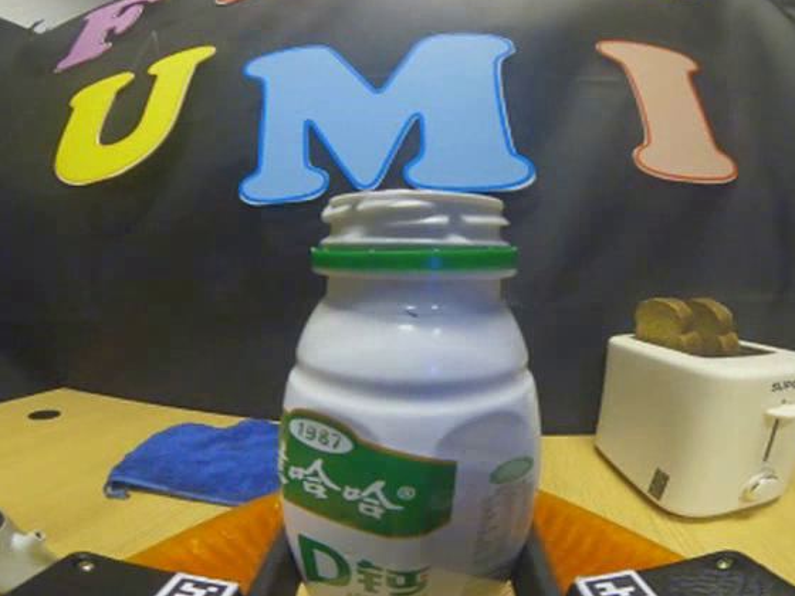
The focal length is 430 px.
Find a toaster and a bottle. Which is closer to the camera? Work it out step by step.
Toaster: at (706, 415), depth ≈ 23.3 cm
Bottle: at (409, 417), depth ≈ 7.5 cm
Comparison: 7.5 < 23.3
Closer: bottle
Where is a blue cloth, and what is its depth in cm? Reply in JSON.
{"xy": [207, 464], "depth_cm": 35.9}
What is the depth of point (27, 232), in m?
0.576
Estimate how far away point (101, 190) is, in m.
0.520
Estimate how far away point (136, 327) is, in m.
0.564
